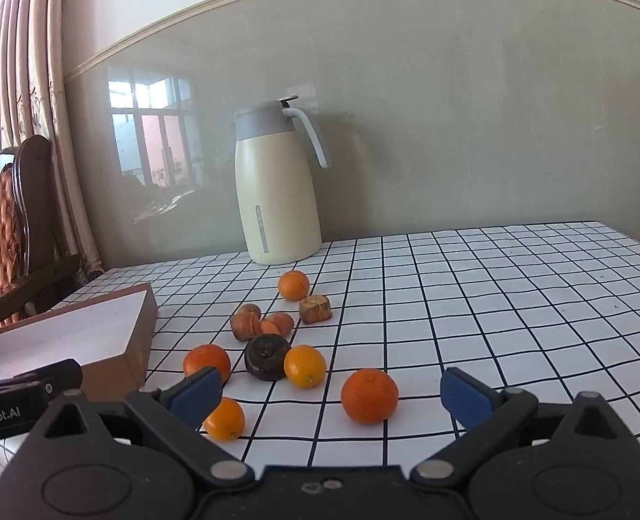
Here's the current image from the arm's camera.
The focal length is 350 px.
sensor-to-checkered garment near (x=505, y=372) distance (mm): not found
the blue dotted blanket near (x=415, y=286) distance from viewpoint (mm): no blue dotted blanket in this image
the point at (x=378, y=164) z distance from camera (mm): 637
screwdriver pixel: screwdriver not found
